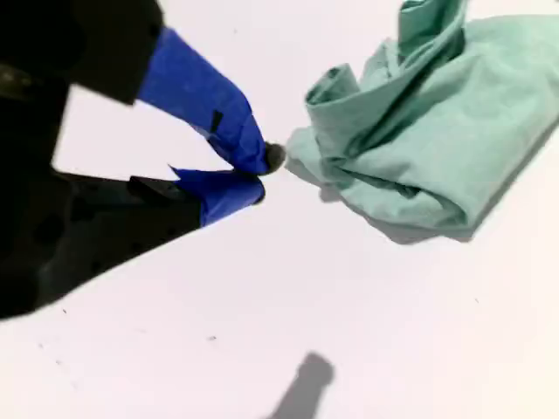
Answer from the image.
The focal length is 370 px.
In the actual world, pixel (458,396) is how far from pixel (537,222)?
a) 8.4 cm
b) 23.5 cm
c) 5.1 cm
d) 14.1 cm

a

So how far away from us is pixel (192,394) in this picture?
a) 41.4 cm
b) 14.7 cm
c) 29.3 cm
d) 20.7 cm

d

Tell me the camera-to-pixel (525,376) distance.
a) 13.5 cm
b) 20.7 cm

a

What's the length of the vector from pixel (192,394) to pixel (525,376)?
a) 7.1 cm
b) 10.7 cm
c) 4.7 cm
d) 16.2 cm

d

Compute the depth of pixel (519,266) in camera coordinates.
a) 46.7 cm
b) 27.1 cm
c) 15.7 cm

c

